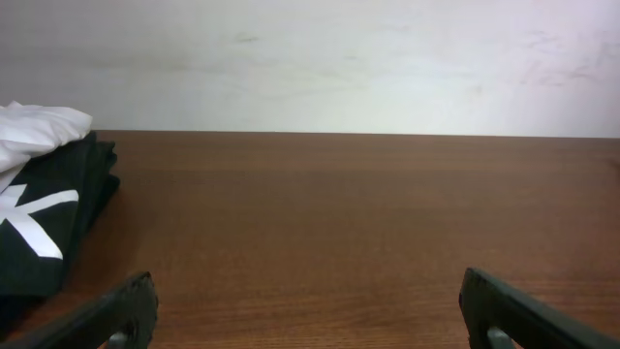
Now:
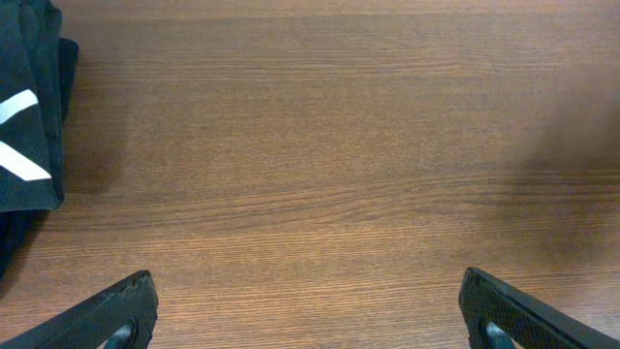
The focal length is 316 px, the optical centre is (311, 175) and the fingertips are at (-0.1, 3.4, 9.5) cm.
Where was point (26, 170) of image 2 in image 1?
[45, 248]
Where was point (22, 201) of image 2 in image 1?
[27, 279]
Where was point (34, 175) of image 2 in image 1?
[49, 254]
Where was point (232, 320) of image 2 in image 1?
out of view
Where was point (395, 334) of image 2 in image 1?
out of view
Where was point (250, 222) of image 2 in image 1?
[251, 325]
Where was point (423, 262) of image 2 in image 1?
out of view
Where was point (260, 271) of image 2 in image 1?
out of view
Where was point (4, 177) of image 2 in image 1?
[22, 251]
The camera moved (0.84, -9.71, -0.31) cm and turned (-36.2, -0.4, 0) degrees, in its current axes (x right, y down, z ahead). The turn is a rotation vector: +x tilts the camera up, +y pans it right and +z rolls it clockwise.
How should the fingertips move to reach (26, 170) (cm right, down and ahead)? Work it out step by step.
Match in image 1: (45, 248)
Lens distortion: small
Corrected for the turn = (45, 248) rotated by (36.2, 0.4, 0) degrees = (33, 40)
Parallax in y = 40 - 170 = -130 px
Pixels from centre = 40 - 175 = -135 px
Depth = (focal length * move down - pixels from centre * move ahead) / parallax = (316 * (-9.71) - (-135) * (-0.31)) / (-130) = (-3068.36 - 41.85) / (-130) = -3110.21 / (-130) = 23.9 cm
Right of the camera: about -21.9 cm
Down from the camera: about -0.4 cm
Offset = (right, down, depth) - fingertips = (-21.9, -0.4, 23.9) - (-0.1, 3.4, 9.5) = (-21.8, -3.8, 14.4) cm
Between the fingers? no
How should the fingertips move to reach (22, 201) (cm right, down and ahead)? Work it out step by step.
Match in image 1: (27, 279)
Lens distortion: small
Corrected for the turn = (27, 279) rotated by (36.2, 0.4, 0) degrees = (31, 72)
Parallax in y = 72 - 201 = -129 px
Pixels from centre = 72 - 175 = -103 px
Depth = (focal length * move down - pixels from centre * move ahead) / parallax = (316 * (-9.71) - (-103) * (-0.31)) / (-129) = (-3068.36 - 31.93) / (-129) = -3100.29 / (-129) = 24.0 cm
Right of the camera: about -22.3 cm
Down from the camera: about 2.0 cm
Offset = (right, down, depth) - fingertips = (-22.3, 2.0, 24.0) - (-0.1, 3.4, 9.5) = (-22.2, -1.4, 14.5) cm
Between the fingers? no
